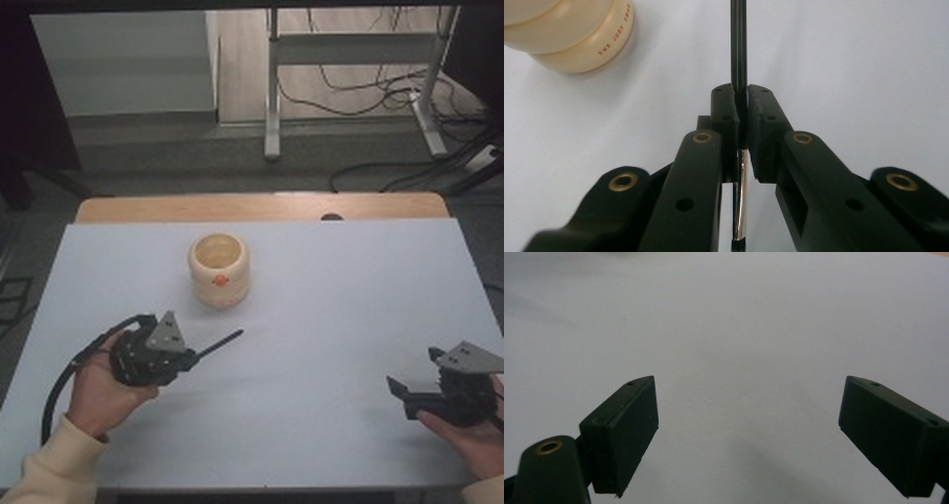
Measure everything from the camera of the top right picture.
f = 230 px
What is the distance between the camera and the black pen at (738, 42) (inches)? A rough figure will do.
4
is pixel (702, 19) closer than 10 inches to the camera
yes
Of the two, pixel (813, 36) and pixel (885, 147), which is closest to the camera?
pixel (885, 147)
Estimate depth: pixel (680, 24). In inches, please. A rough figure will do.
8
